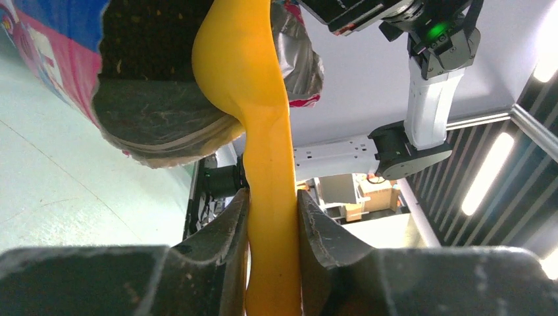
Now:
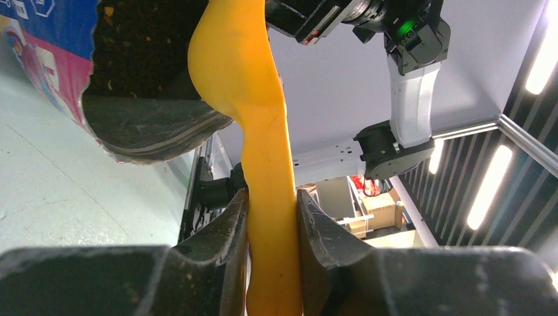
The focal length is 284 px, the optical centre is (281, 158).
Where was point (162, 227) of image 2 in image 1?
[168, 220]
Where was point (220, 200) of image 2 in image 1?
[225, 188]
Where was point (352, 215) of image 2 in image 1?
[353, 202]
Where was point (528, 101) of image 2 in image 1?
[536, 88]
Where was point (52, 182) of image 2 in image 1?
[49, 181]
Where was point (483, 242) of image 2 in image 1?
[476, 227]
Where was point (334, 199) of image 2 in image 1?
[337, 186]
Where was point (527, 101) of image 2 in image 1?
[535, 88]
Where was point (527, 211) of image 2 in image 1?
[523, 199]
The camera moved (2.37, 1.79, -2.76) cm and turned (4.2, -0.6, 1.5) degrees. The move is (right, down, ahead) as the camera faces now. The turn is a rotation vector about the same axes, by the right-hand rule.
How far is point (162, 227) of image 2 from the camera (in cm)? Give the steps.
In image 1: (168, 220)
Lens distortion: small
With the camera's turn undone = (168, 220) rotated by (-4.2, 0.6, -1.5) degrees = (171, 245)
Shift in y = 245 - 227 = 18 px
Pixels from centre = 245 - 158 = 87 px
Depth = (focal length · move down - pixels from centre · move ahead) / shift = (284 · 1.79 - 87 · (-2.76)) / 18 = (508.36 - (-240.12)) / 18 = 748.48 / 18 = 41.6 cm
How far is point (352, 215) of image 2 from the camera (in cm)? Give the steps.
In image 1: (353, 202)
Lens distortion: small
With the camera's turn undone = (353, 202) rotated by (-4.2, 0.6, -1.5) degrees = (359, 222)
Shift in x = 359 - 352 = 7 px, too small to triangulate
Depth by eye ≈ 125.3 cm
